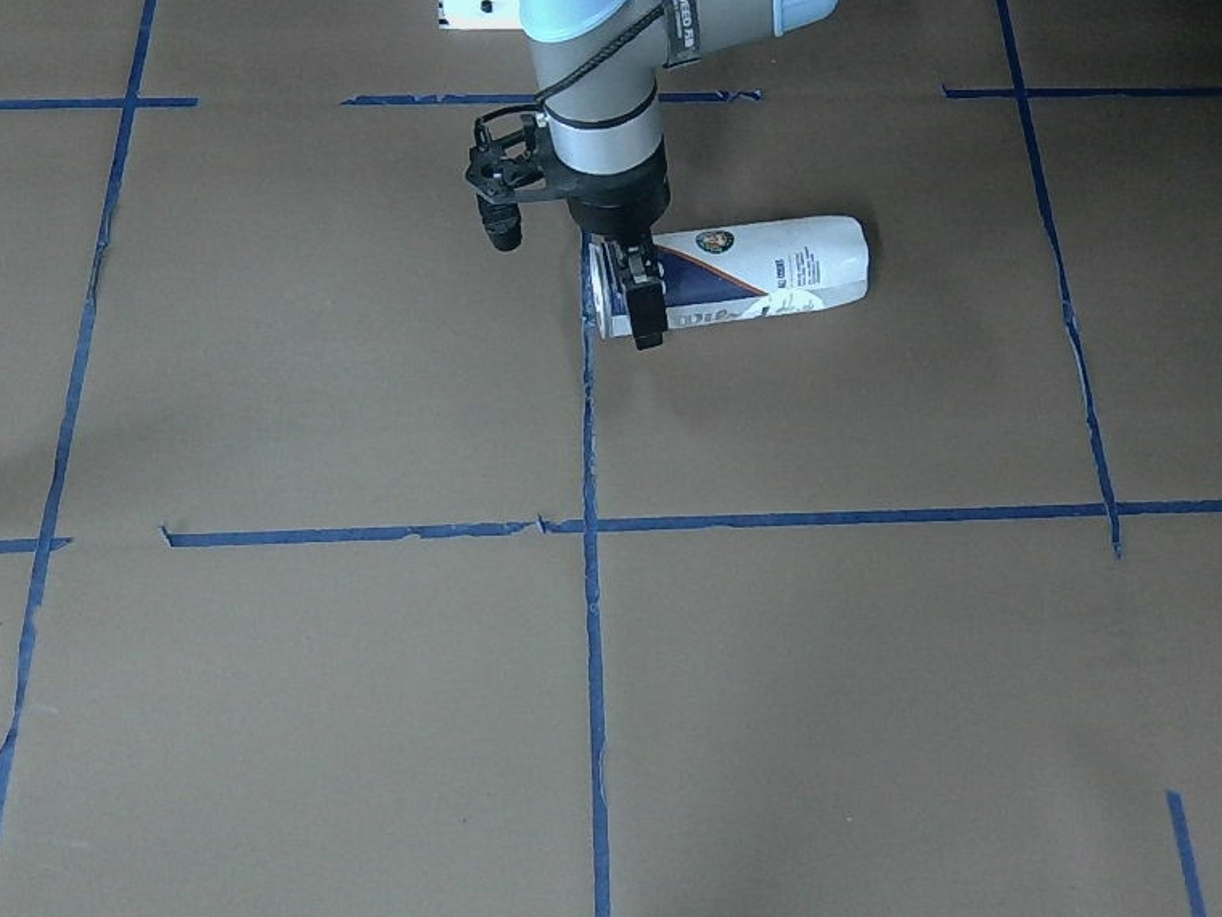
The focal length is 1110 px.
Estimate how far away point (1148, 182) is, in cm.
98.2
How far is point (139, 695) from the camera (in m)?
0.771
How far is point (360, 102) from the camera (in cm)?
98.0
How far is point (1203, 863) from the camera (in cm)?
75.4
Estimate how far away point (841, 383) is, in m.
0.888
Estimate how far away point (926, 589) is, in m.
0.824
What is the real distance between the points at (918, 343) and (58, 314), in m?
0.693
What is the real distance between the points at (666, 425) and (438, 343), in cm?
19.4
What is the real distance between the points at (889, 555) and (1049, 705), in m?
0.152
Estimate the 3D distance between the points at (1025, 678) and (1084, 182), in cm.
44.4
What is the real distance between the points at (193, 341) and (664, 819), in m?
0.514
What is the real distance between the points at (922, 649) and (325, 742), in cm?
42.6
